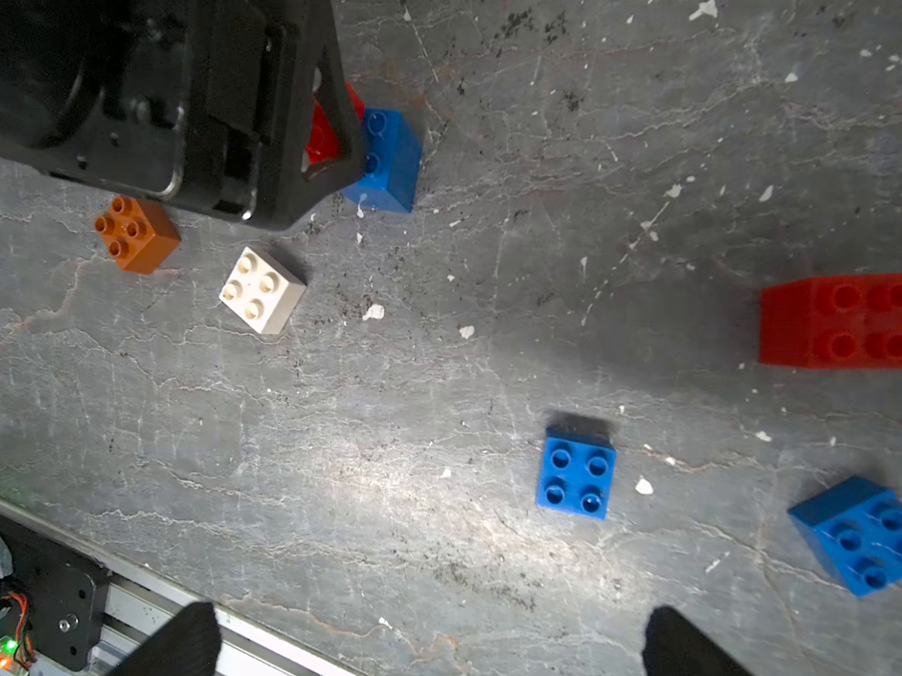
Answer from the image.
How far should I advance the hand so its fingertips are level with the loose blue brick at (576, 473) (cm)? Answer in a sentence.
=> The along-axis distance from the fingertips to the loose blue brick at (576, 473) works out to 9.9 cm.
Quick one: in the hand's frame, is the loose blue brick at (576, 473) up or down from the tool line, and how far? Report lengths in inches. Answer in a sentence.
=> The gripper's vertical error to the loose blue brick at (576, 473), expressed in its own frame, is 1.5 in down.
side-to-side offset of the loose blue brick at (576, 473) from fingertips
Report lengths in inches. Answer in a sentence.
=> For the fingers to line up with the loose blue brick at (576, 473), the hand should shift 2.5 in right.
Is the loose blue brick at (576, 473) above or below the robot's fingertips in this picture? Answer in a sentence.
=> In the picture, the loose blue brick at (576, 473) is above the robot's fingertips.
